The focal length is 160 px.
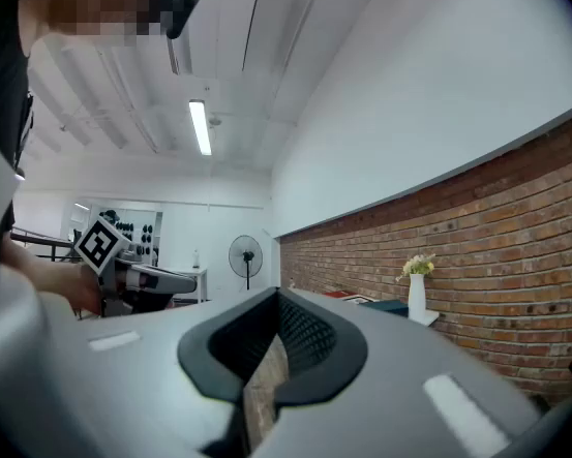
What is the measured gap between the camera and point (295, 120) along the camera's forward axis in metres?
2.158

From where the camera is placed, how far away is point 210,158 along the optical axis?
3249 mm

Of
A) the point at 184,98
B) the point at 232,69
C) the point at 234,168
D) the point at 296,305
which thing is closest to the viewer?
the point at 296,305

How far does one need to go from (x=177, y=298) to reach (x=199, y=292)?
0.587m

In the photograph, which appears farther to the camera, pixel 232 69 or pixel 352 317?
pixel 232 69

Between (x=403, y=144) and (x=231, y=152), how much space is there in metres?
3.274

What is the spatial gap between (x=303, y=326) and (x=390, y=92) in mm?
1256

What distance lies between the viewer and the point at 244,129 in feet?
7.869

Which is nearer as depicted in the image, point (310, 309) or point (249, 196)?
point (310, 309)

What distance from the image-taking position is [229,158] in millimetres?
3286

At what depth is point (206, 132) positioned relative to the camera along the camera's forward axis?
199.8 centimetres

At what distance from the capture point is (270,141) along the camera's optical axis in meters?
2.718

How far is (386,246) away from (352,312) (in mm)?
1147

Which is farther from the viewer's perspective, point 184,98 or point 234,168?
point 234,168

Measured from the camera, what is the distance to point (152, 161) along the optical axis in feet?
9.502

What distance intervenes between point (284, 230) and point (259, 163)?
6.225 ft

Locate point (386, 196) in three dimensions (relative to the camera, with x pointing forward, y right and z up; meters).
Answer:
(0.847, 0.612, 0.182)

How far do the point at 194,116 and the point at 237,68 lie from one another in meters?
0.948

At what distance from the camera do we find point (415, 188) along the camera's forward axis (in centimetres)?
69.4

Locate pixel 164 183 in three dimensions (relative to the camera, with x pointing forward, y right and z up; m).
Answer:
(2.979, -2.857, 1.010)

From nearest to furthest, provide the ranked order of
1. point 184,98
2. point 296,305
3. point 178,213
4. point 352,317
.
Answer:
1. point 352,317
2. point 296,305
3. point 184,98
4. point 178,213

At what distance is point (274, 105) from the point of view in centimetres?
187.5

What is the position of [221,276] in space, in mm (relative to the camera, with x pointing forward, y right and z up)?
(3145, -1353, -1039)
